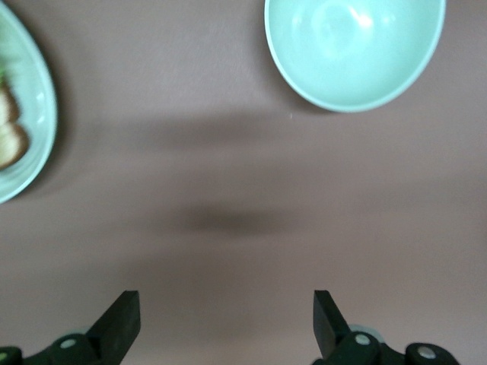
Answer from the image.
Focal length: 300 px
[request] Up or down, going by the wrist camera, to point the end effector at the blue plate at (29, 77)?
[reply] Up.
[request] Up or down, going by the wrist camera, to point the end effector at the pale green bowl at (348, 55)?
[reply] Up.
[request] If I wanted my jaws lined up with the pale green bowl at (348, 55), how far would I slide sideways?
[reply] Right 4 in.
[request] does the gripper need to shift left to line up with the blue plate at (29, 77)
[reply] Yes.
